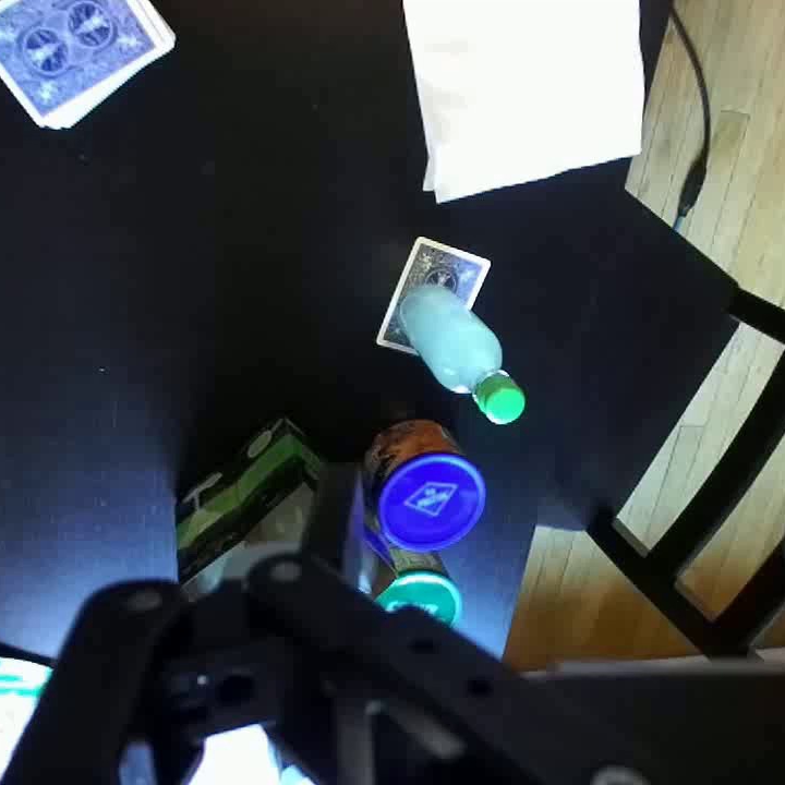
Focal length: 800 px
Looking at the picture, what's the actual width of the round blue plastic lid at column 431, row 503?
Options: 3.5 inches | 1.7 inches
3.5 inches
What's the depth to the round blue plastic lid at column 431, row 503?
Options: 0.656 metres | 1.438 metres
0.656 metres
